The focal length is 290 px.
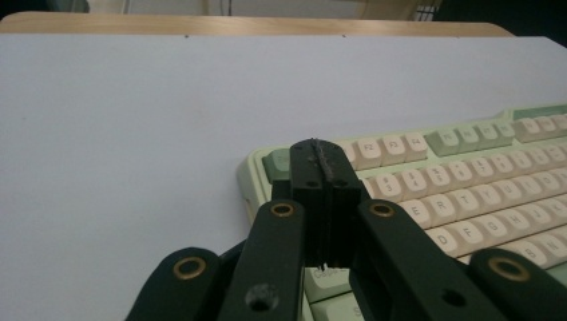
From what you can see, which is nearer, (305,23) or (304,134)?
(304,134)

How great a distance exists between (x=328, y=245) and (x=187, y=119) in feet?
0.615

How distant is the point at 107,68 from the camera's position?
26.0 cm

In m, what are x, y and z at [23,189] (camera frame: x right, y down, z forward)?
(-0.155, 0.017, 0.172)

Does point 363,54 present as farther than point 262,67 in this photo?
Yes

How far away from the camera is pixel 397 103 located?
294 millimetres

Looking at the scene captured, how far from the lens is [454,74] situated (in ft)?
1.171

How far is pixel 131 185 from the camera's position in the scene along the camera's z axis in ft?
0.606

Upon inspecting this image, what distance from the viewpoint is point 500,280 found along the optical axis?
53mm

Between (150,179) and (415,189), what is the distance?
0.166m

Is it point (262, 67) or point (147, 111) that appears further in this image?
point (262, 67)

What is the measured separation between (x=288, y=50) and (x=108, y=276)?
27.8 cm

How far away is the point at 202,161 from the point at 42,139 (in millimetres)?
109

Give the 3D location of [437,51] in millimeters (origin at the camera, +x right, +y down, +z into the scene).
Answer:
(213, -151, 397)

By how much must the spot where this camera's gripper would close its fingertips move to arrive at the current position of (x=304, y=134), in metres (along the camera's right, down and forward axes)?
(0.007, -0.024, 0.130)

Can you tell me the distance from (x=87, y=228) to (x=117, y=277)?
0.119 feet

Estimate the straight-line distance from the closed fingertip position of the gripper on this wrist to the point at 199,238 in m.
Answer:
0.092

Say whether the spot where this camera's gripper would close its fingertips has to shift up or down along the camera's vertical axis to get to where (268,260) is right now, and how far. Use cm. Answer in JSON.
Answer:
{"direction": "down", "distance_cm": 1.7}

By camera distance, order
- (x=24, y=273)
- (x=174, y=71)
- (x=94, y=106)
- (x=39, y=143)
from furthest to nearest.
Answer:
(x=174, y=71) → (x=94, y=106) → (x=39, y=143) → (x=24, y=273)

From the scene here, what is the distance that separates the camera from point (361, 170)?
183 mm

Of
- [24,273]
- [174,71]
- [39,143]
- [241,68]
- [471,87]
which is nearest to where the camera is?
[24,273]

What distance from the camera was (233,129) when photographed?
0.765ft

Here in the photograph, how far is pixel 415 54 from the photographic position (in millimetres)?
380

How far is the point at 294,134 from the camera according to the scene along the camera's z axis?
0.787 ft

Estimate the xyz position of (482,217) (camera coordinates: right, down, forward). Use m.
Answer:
(0.117, 0.033, 0.170)

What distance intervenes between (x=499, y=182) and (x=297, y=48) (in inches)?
9.56

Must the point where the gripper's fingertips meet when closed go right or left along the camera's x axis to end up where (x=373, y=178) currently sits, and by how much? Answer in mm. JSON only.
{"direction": "right", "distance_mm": 44}
